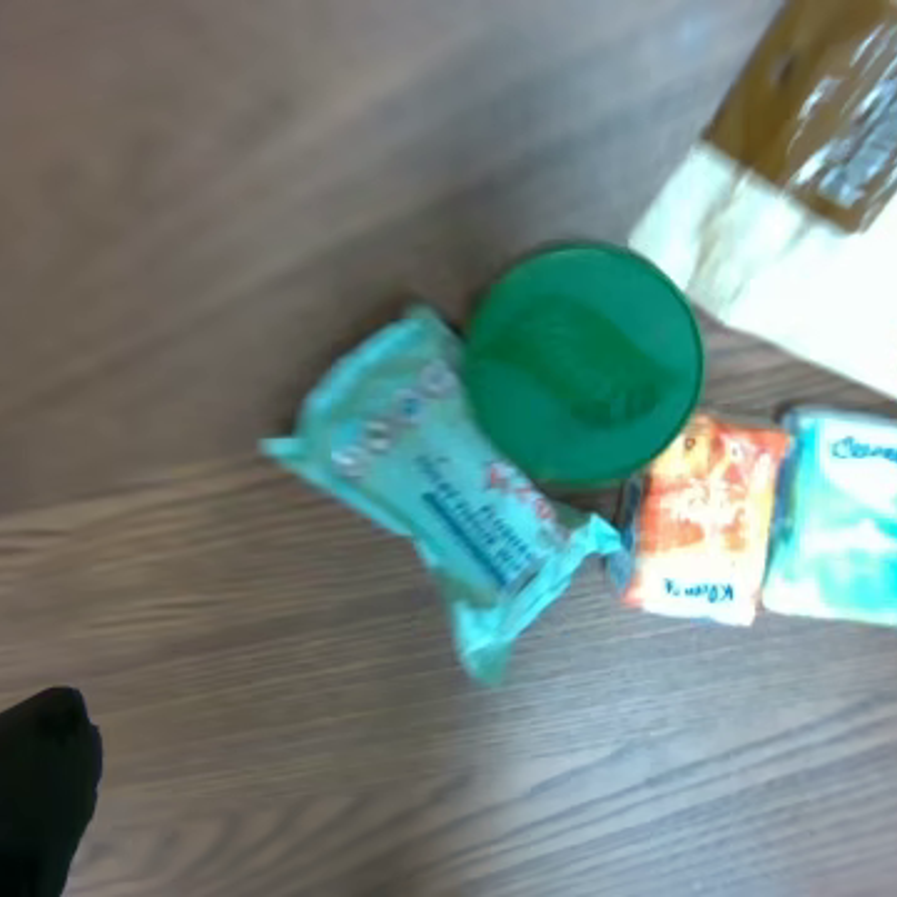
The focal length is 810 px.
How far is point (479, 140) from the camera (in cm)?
28.7
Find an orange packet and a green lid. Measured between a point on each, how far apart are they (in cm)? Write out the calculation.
Orange packet: pixel (698, 507), depth ≈ 28.9 cm
Green lid: pixel (581, 365), depth ≈ 22.1 cm
Offset across the image ≈ 6.6 cm
Depth offset = 28.9 - 22.1 = 6.8 cm
Total distance = √(offset across the image² + depth offset²) = √(6.6² + 6.8²) = 9.5 cm
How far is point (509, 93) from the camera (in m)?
0.283
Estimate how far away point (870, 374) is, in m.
0.286
